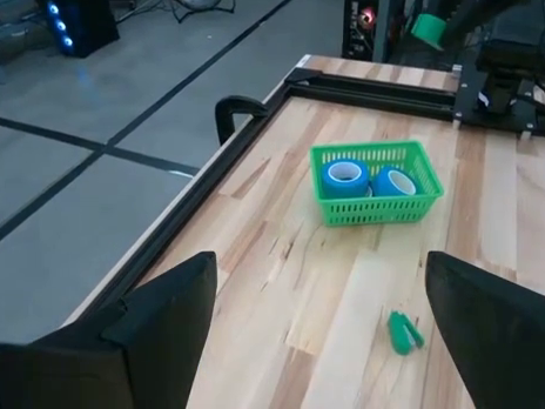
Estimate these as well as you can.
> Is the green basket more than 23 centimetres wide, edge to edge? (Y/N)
N.
